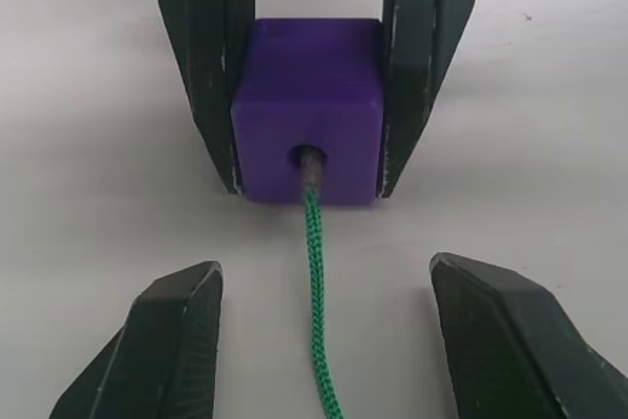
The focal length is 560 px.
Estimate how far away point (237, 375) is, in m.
0.100
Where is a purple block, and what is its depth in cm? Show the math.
Location: (311, 87)
Edge pixels: (232, 111), (382, 111)
Apparent span = 382 − 232 = 150 px
True span ≈ 2.7 cm
Depth = focal length × true span / apparent span = 560 × 2.7 / 150 = 10.1 cm
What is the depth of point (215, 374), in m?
0.096
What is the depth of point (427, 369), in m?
0.098
